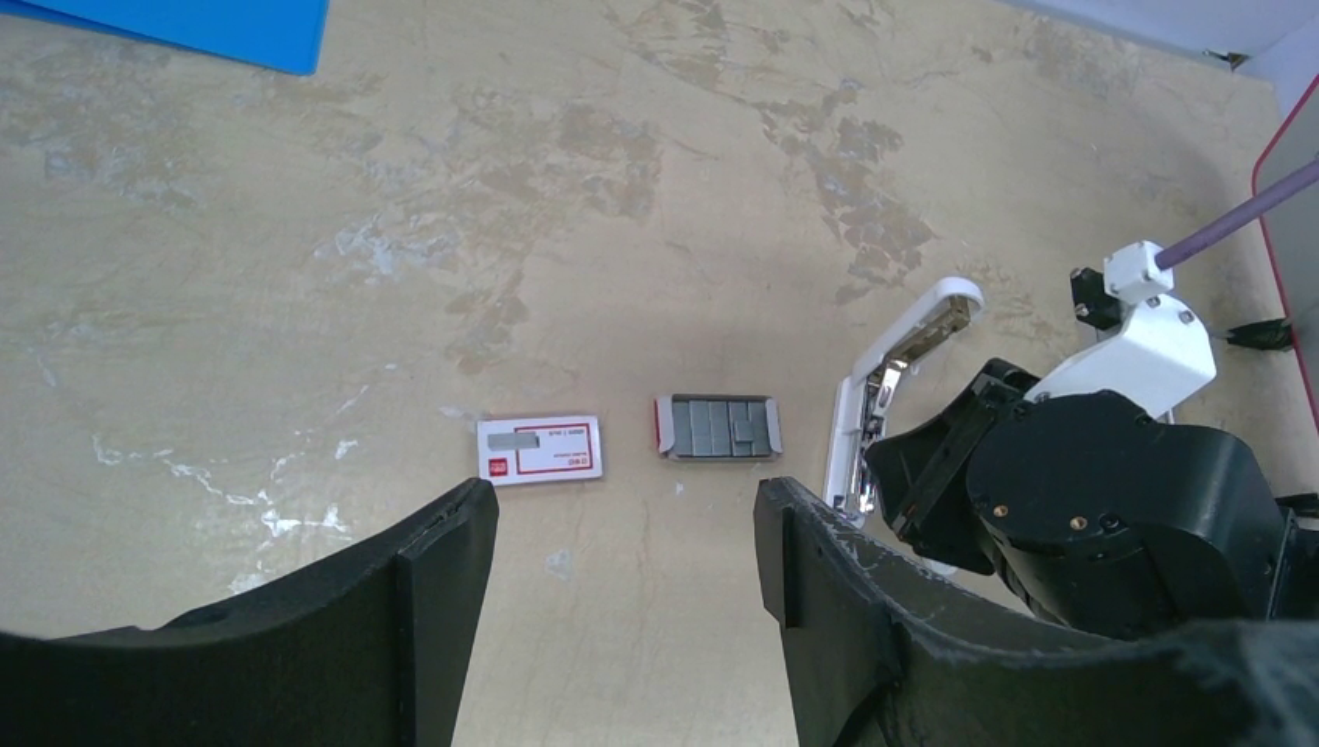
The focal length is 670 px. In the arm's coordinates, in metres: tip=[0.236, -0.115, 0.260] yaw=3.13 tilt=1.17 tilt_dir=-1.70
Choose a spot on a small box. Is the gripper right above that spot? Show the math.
Small box: pixel (534, 450)
Where the gripper would land: (527, 560)
Error right in the image ≈ -0.003 m
Error up in the image ≈ 0.059 m
Image right, in the arm's axes = (cos(yaw), sin(yaw)) = (cos(3.13), sin(3.13)) = (-1.000, 0.012)
Image up, in the arm's axes = (-sin(yaw), cos(yaw)) = (-0.012, -1.000)
Move = error right · image right + error up · image up = -0.003 · (-1.000, 0.012) + 0.059 · (-0.012, -1.000) = (0.002, -0.059) m
New position = tip + move = (0.236, -0.115) + (0.002, -0.059) = (0.238, -0.174) m
Length of the move = √(0.002² + (-0.059)²) = 0.059 m
Lined up (within 0.02 m)? 0.059 ≥ 0.02, so no
